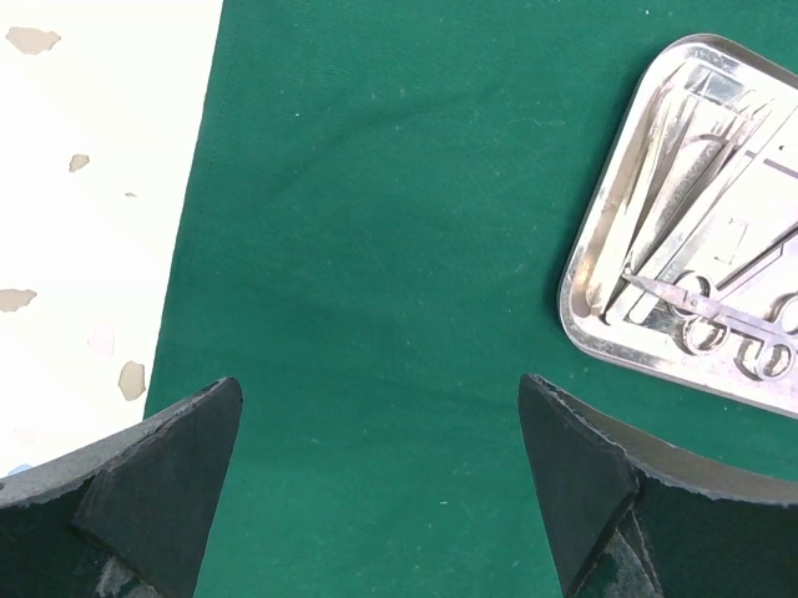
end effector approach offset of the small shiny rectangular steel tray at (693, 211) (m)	0.124
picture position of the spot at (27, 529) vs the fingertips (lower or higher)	lower
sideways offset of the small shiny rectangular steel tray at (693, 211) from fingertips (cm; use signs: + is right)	16.1
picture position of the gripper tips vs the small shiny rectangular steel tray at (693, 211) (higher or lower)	lower
